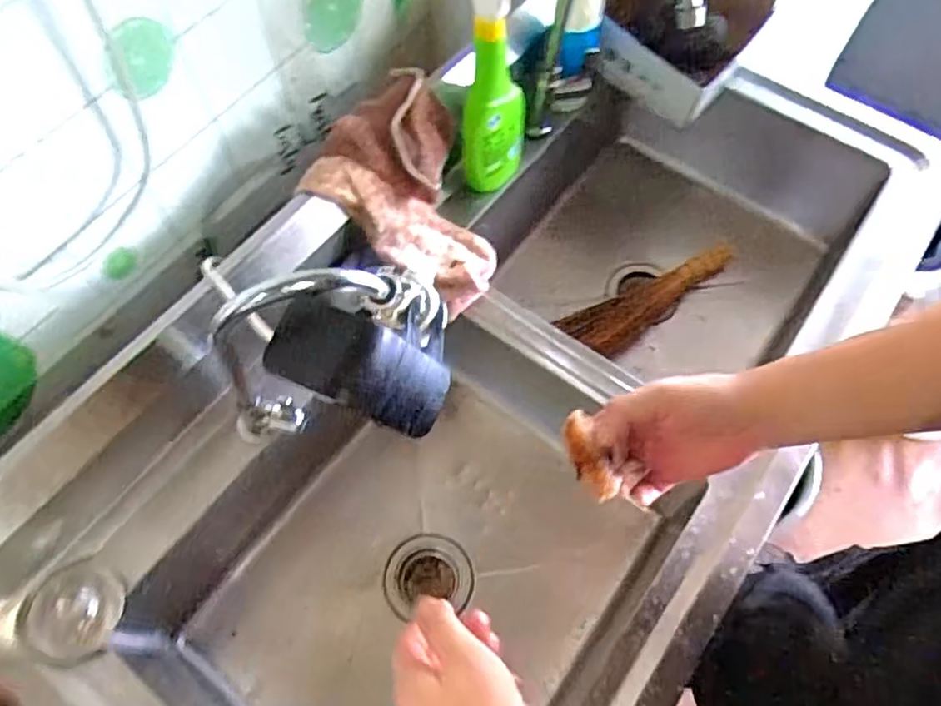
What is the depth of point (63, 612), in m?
0.620
